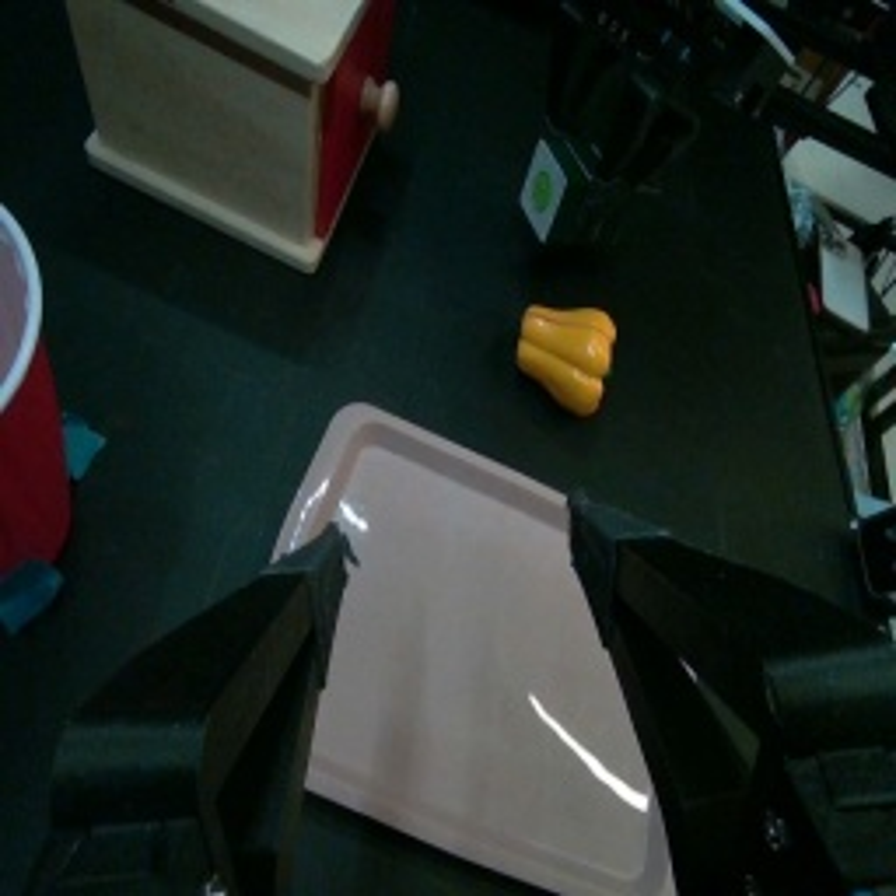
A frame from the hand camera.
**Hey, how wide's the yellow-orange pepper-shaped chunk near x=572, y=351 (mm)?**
About 56mm.

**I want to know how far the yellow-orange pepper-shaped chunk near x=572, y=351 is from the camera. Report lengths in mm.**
Depth: 340mm.

